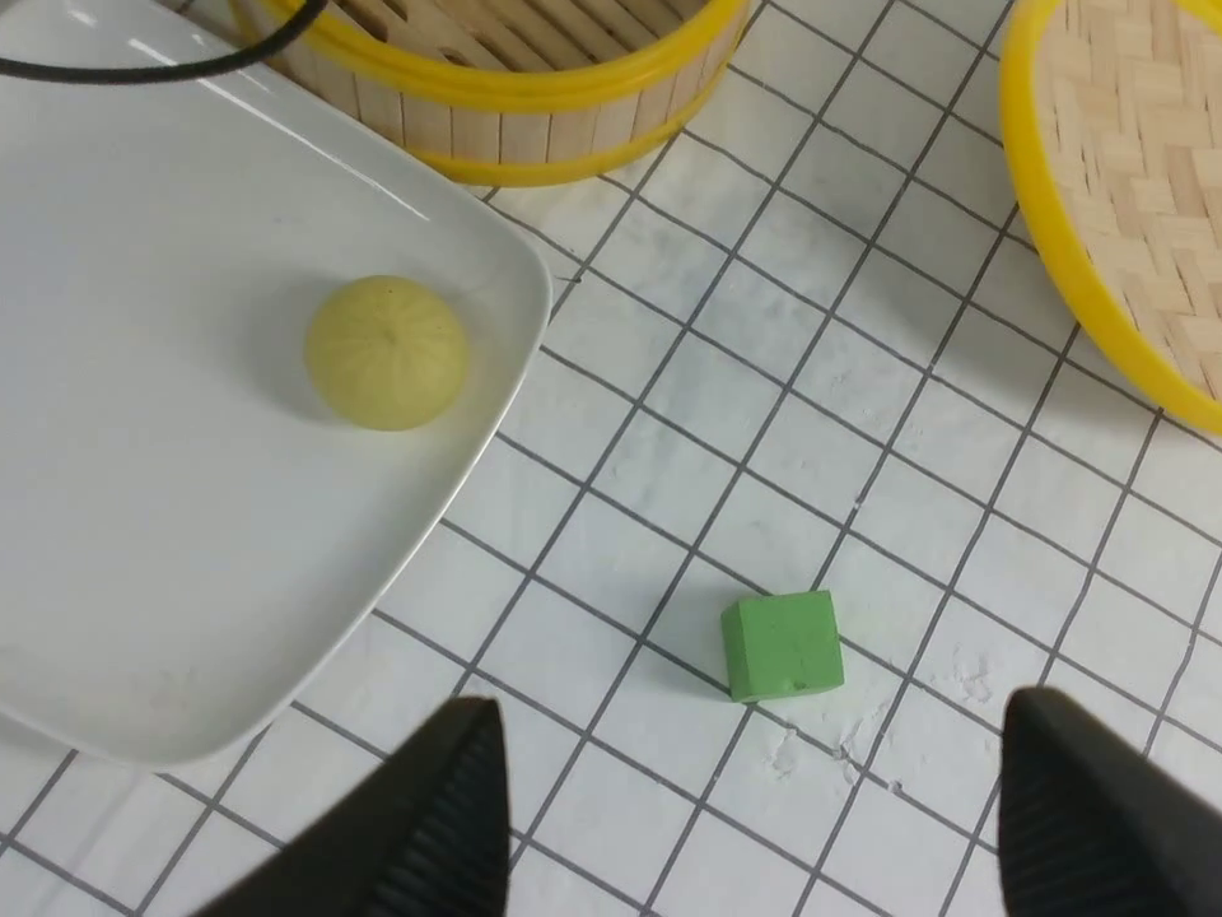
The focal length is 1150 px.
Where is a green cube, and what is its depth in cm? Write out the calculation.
Position in the image: (783, 651)
Endpoints: (725, 653), (837, 638)
Apparent size = sqrt((837 - 725)^2 + (653 - 638)^2) = 113 px
True size: about 4.1 cm
Distance from the camera = focal length * true size / apparent size = 1150 * 4.1 / 113 = 41.7 cm
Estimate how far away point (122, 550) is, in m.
0.402
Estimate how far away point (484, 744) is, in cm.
10.7
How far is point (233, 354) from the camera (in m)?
0.430
